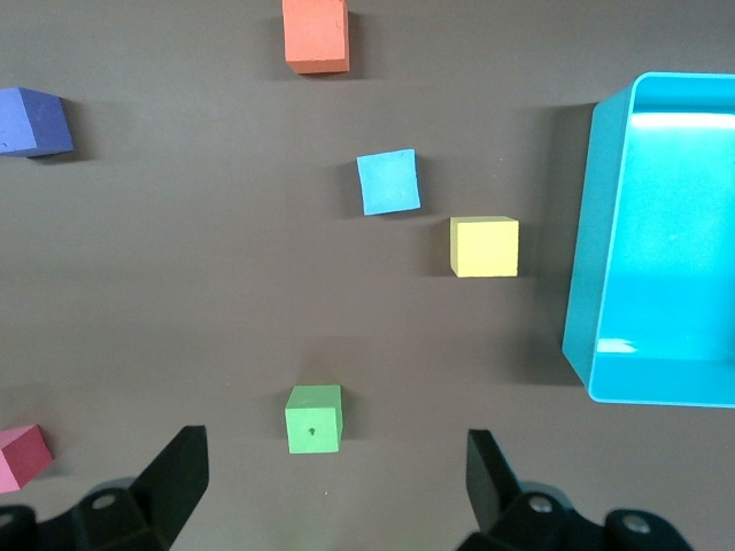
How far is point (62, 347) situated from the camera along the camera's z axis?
0.585 meters

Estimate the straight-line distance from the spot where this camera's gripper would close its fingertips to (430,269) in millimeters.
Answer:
390

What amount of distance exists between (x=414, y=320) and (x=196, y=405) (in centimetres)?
31.4

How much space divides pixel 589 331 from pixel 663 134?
23.7 cm

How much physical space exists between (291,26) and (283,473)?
0.551 m

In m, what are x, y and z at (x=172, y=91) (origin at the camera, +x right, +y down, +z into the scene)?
(-0.225, -0.212, 0.503)

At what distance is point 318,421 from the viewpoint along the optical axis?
52.6 centimetres

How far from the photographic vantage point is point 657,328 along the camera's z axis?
1.775ft

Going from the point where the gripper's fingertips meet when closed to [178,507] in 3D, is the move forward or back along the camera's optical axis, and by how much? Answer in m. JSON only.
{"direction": "back", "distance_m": 0.037}

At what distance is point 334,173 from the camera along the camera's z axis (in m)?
0.517

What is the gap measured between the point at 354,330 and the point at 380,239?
4.72 inches

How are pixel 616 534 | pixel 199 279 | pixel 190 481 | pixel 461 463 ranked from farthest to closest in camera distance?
pixel 461 463 > pixel 199 279 > pixel 190 481 > pixel 616 534

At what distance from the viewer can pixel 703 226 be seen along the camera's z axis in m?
0.510

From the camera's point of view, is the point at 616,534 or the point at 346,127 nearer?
the point at 616,534

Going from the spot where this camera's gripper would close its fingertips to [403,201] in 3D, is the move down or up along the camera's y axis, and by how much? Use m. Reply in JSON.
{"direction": "up", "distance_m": 0.139}

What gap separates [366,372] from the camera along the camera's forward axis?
574 mm

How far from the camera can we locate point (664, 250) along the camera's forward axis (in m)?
0.519

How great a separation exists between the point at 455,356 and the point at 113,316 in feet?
1.455

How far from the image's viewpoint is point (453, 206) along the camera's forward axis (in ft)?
1.704

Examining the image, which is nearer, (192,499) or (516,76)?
(192,499)

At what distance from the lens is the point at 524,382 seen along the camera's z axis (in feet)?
1.861

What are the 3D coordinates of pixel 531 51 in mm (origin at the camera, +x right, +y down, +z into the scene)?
(174, -245, 477)

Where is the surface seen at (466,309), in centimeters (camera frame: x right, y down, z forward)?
(11.9, 3.9, 54.8)

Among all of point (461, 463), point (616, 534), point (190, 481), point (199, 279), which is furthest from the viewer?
point (461, 463)

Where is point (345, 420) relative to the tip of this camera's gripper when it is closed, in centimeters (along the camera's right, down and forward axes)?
(-2.3, 13.1, 42.7)

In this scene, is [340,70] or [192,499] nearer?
[192,499]

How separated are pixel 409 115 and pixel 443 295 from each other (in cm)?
21.5
